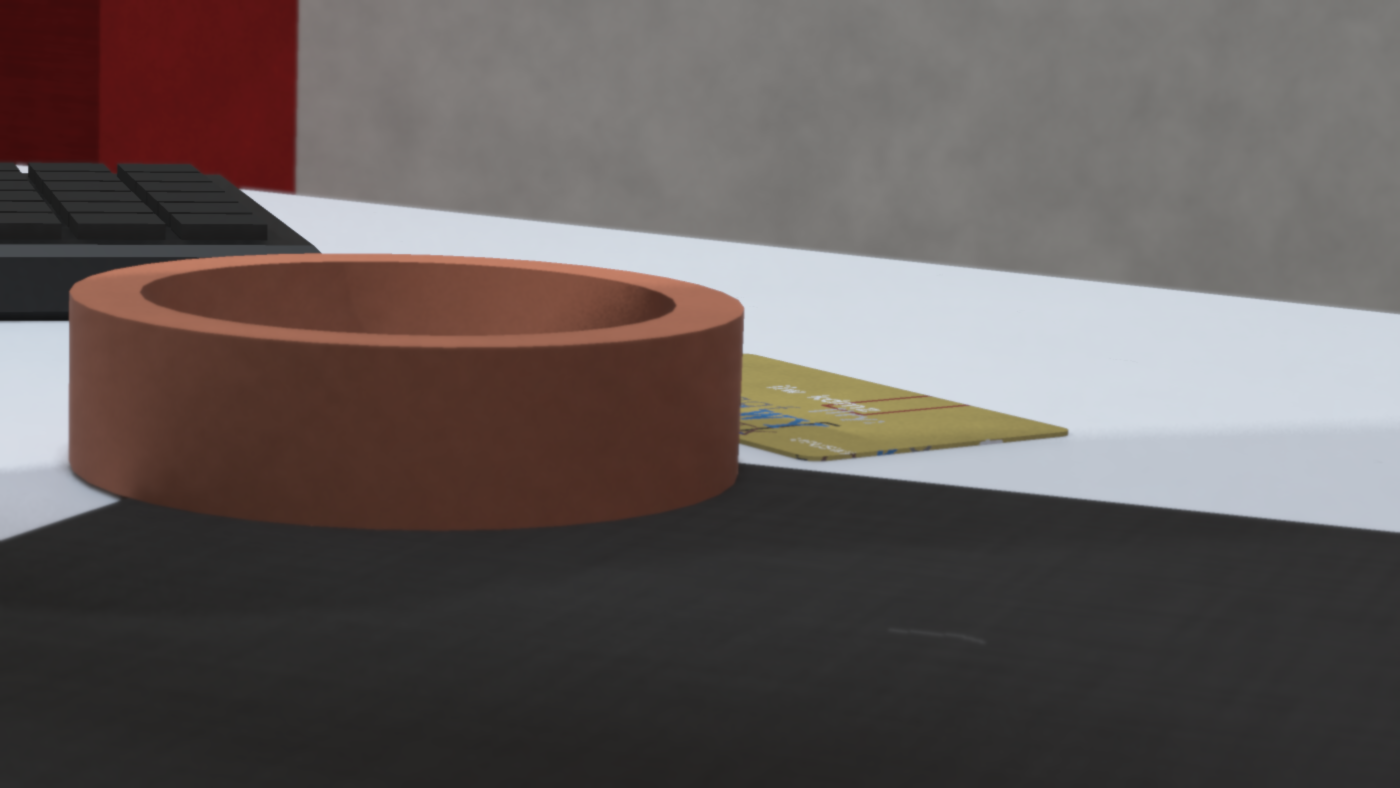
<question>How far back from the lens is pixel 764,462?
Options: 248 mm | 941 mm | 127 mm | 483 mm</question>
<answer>483 mm</answer>
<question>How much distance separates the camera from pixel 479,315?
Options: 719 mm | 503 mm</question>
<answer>503 mm</answer>
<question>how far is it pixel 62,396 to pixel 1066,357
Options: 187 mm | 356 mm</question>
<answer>187 mm</answer>
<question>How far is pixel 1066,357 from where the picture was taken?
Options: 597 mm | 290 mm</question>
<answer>597 mm</answer>
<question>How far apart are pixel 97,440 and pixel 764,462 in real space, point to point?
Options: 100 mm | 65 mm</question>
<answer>100 mm</answer>
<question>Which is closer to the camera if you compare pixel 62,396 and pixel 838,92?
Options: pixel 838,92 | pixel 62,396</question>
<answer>pixel 62,396</answer>
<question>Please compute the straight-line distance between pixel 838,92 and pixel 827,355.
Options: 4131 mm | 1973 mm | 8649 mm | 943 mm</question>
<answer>1973 mm</answer>
